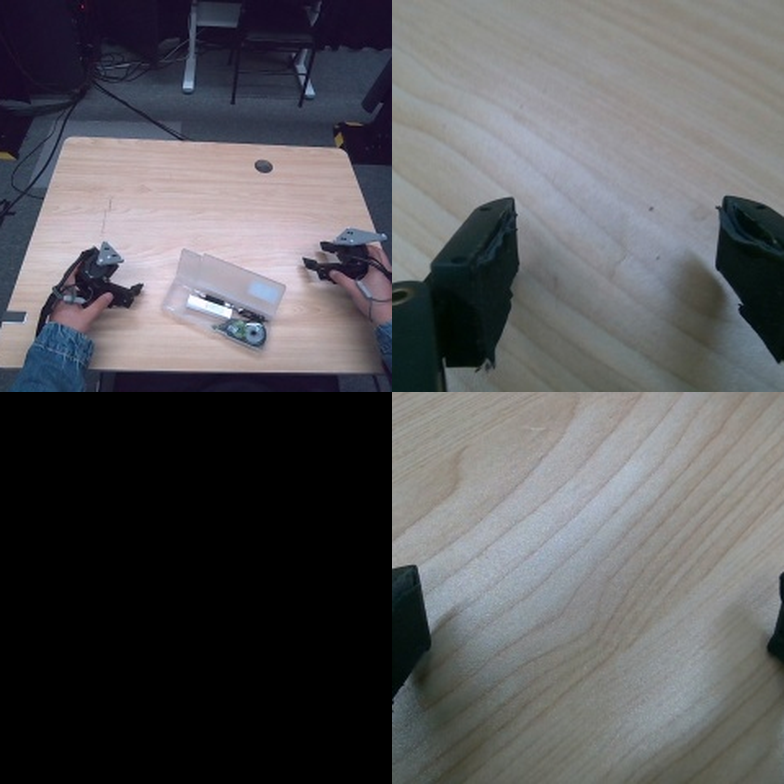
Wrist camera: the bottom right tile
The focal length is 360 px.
Which is the closer of the two, the spot at pixel (565, 640) or the spot at pixel (698, 472)? Answer in a sentence. In the depth comparison of the spot at pixel (565, 640) and the spot at pixel (698, 472), the closer one is the spot at pixel (565, 640).
What distance separates the spot at pixel (771, 444) from the camera? Answer in a sentence. The spot at pixel (771, 444) has a depth from the camera of 4.9 inches.
Guess how far the spot at pixel (676, 459) is from the lens. Answer in a sentence. The spot at pixel (676, 459) lies at roughly 4.7 inches from the camera.
What's the z-distance of the spot at pixel (765, 724) from the camera? Answer in a sentence. The spot at pixel (765, 724) has a depth from the camera of 3.5 inches.
